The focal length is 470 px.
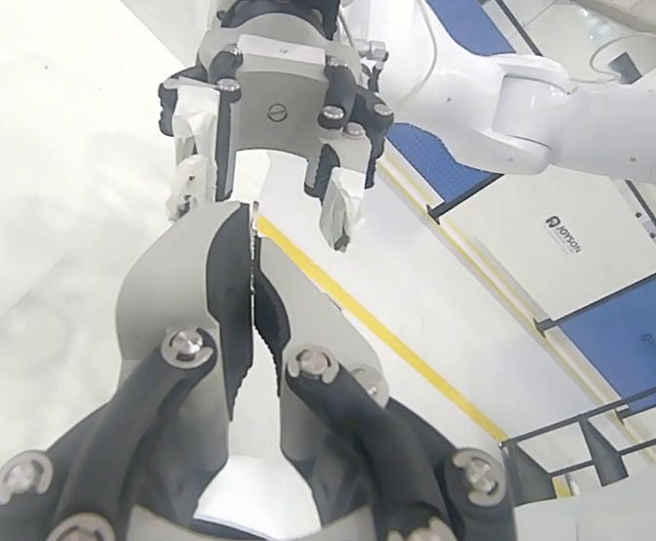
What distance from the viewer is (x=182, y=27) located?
89.36 inches

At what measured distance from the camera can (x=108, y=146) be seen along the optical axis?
427 mm

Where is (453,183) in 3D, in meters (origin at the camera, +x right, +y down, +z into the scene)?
(0.949, -0.667, 3.700)

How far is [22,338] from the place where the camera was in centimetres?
27.9

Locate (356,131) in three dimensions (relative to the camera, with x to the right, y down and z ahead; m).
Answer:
(0.012, -0.060, 0.204)

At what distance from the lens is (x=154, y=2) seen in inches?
86.23

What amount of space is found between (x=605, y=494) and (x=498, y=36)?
3174 millimetres

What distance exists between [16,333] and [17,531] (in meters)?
0.259

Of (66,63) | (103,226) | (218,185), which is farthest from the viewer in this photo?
(66,63)

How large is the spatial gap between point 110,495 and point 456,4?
3.382 metres

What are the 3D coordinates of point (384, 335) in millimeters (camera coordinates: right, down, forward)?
(252, 290, 2190)

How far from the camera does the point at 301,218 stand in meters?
2.147

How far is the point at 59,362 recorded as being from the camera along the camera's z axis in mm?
292

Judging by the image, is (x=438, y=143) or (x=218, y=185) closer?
(x=218, y=185)

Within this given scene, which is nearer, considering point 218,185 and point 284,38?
point 218,185

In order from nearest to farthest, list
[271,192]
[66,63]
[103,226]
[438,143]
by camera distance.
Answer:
[103,226]
[66,63]
[271,192]
[438,143]

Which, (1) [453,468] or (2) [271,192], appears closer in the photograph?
(1) [453,468]

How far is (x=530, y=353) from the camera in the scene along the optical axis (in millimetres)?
3871

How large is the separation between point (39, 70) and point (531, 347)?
4108mm

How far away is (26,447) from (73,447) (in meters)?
0.235

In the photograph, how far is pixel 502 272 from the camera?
13.726ft

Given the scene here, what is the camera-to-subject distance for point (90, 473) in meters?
0.069

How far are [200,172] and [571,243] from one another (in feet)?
14.050
